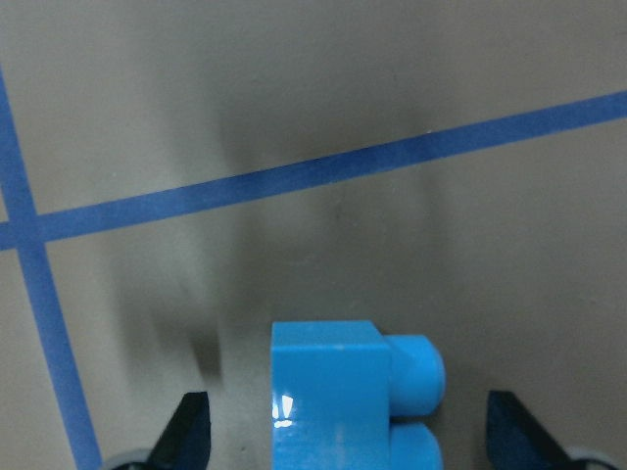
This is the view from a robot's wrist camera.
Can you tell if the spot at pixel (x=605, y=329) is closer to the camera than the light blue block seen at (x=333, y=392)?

no

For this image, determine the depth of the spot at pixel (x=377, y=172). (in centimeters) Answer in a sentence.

In camera coordinates, the spot at pixel (x=377, y=172) has a depth of 16.5 cm.

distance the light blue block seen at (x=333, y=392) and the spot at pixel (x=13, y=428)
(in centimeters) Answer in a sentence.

The vector from the light blue block seen at (x=333, y=392) to the spot at pixel (x=13, y=428) has a length of 11.9 cm.

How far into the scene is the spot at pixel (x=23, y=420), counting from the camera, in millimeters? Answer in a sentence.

The spot at pixel (x=23, y=420) is at a depth of 163 mm.

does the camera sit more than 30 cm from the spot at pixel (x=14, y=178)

no

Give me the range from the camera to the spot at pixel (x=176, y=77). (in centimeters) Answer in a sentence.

In camera coordinates, the spot at pixel (x=176, y=77) has a depth of 15.9 cm.

